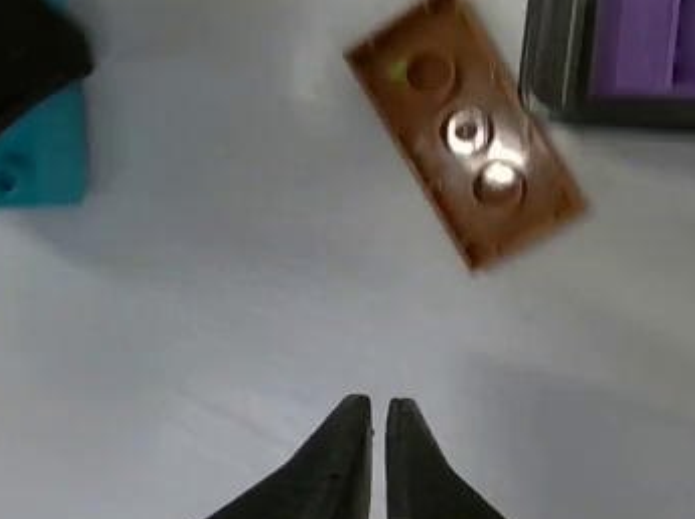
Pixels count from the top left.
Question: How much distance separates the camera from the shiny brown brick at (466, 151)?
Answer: 19.9 cm

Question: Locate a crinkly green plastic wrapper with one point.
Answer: not in view

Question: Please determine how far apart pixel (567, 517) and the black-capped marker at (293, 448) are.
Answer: black-capped marker not visible

